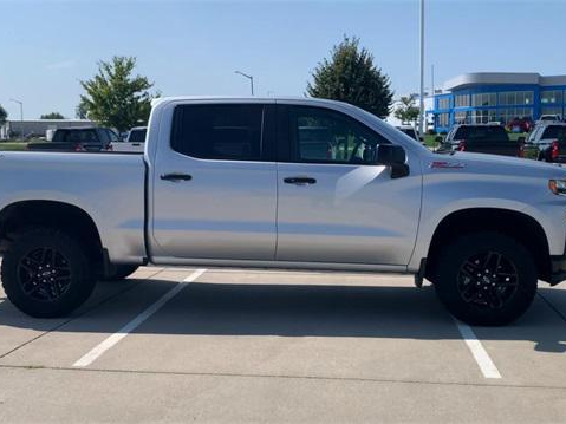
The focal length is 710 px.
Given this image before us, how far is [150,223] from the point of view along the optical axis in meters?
6.56

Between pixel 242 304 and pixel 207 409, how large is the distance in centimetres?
296

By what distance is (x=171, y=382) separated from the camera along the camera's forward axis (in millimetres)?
5032

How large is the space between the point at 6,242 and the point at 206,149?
7.24 feet

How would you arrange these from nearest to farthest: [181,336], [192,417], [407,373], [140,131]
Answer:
[192,417]
[407,373]
[181,336]
[140,131]

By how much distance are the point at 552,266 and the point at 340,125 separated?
2281 millimetres

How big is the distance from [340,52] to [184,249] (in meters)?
33.3

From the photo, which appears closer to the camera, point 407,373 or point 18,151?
point 407,373

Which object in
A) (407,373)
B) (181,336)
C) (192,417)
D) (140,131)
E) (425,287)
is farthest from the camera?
(140,131)

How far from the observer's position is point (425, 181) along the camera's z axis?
6448 millimetres

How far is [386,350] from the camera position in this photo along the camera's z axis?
5865mm

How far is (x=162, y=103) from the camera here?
6.87m

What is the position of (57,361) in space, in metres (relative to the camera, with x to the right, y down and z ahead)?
(-1.75, 1.16, 5.45)

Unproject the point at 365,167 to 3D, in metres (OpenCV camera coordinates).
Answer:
(0.75, -0.41, 6.52)

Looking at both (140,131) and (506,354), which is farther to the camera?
(140,131)

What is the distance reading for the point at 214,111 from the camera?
6801 mm

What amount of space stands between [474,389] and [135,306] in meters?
3.73

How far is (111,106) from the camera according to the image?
46317mm

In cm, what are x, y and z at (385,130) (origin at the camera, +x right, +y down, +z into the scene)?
(94, -75, 660)

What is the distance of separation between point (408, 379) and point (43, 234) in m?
3.63

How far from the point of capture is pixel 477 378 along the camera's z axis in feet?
17.1

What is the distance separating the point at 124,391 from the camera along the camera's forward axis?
15.8ft

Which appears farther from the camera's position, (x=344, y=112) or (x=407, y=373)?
(x=344, y=112)
